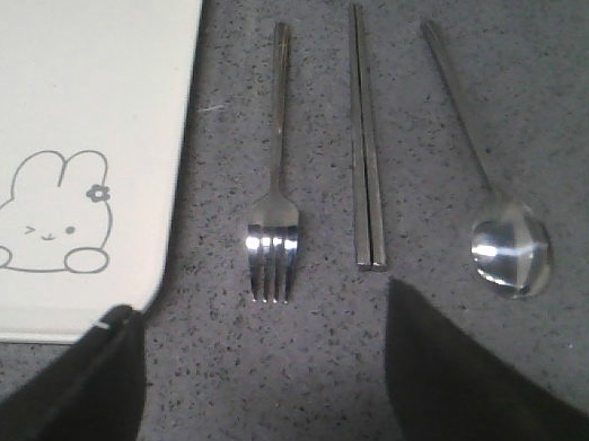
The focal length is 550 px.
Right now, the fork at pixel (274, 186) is 165 mm from the gripper tips.
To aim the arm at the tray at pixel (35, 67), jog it 136 mm to the left and 22 mm up.
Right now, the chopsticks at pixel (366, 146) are 195 mm from the gripper tips.
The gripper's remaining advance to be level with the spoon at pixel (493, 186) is 167 mm.
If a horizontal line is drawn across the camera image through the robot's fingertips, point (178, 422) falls below it.
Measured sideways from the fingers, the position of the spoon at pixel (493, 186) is 115 mm to the right.
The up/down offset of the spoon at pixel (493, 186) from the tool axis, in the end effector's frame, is 27 mm down.
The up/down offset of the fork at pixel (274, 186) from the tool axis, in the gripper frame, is 26 mm down.
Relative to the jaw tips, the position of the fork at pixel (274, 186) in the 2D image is higher.
